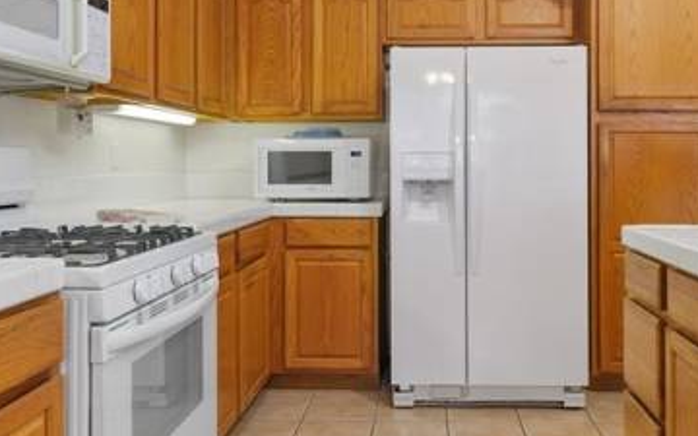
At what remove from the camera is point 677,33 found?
9.38 feet

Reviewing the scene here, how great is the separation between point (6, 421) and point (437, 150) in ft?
6.95

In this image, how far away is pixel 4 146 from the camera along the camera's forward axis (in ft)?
7.48

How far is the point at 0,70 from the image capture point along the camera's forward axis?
1.79 m

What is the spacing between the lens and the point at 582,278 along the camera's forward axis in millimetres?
3008

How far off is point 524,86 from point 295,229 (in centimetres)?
127

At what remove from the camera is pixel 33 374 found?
4.47ft

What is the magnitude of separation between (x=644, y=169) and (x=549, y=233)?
0.53 metres

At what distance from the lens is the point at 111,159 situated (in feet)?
10.0

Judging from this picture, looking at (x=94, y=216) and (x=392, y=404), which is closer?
(x=94, y=216)

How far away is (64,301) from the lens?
150 cm

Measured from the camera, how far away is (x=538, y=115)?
9.68ft

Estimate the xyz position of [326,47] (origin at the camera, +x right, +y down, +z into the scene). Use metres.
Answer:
(-0.11, -0.89, 3.44)

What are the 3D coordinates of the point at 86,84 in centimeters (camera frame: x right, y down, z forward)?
(-79, -42, 212)

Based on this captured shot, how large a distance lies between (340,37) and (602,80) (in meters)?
1.32

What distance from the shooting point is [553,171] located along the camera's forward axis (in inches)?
117

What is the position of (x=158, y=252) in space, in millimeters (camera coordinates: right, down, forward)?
(-468, 76, 1772)

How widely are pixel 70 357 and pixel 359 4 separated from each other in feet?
7.88

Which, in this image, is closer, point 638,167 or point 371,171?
point 638,167

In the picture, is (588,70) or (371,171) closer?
(588,70)

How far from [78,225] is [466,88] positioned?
1.67m
